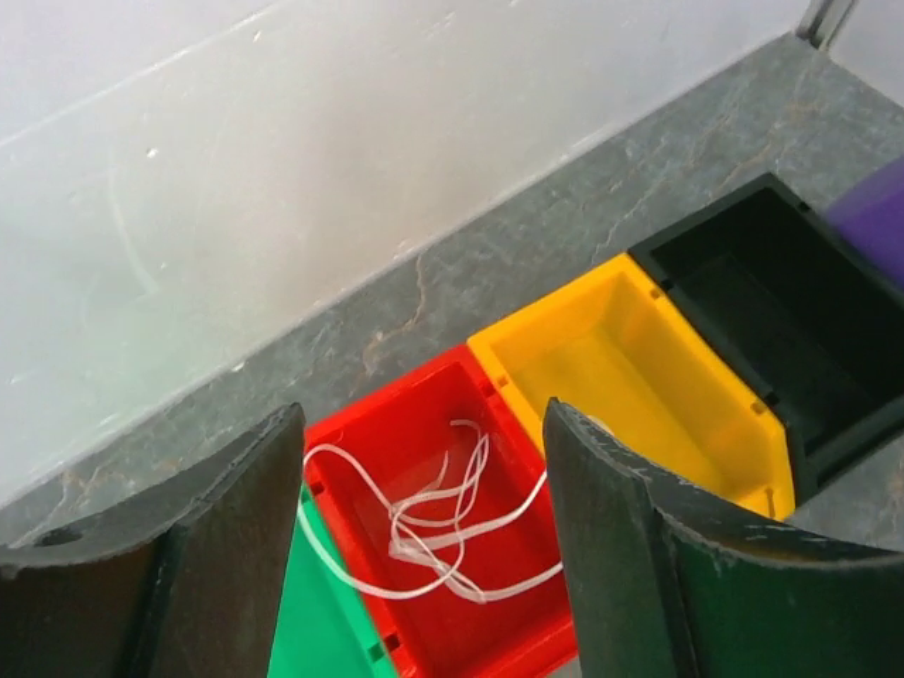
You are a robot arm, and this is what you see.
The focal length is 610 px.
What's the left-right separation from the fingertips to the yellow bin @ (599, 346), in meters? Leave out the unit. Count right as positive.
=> +0.13
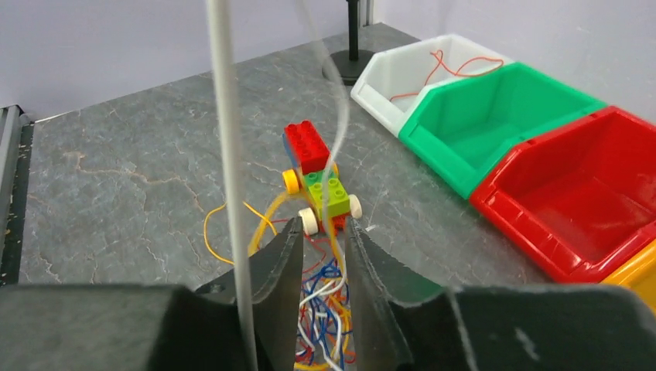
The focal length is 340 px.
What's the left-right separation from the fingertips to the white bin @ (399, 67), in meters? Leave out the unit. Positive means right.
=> +0.11
